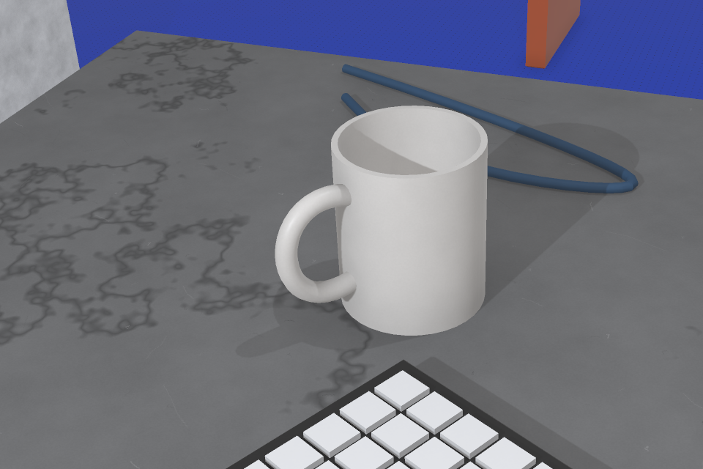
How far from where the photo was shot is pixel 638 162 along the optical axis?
64.1 centimetres

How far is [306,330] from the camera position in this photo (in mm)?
521

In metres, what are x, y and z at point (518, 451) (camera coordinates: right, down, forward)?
(0.063, 0.083, 0.422)

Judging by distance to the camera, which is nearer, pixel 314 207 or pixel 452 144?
pixel 314 207

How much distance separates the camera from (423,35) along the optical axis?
3.054m

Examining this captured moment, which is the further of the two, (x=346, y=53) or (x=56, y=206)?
(x=346, y=53)

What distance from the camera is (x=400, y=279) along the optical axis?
1.633ft

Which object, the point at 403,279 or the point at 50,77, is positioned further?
the point at 50,77

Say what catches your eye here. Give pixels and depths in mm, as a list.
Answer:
- mug (400, 221): 481 mm

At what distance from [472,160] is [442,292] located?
0.210ft

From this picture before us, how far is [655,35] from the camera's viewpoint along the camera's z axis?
9.757ft

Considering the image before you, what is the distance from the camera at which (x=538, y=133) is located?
666 mm

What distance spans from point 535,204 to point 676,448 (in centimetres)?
19.6

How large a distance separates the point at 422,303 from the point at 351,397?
0.067m

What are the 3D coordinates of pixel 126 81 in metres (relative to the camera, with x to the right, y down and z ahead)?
(-0.157, -0.106, 0.773)

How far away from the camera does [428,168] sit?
0.542 metres

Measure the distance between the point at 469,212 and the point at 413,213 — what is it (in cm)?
2.8

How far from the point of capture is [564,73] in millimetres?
2798
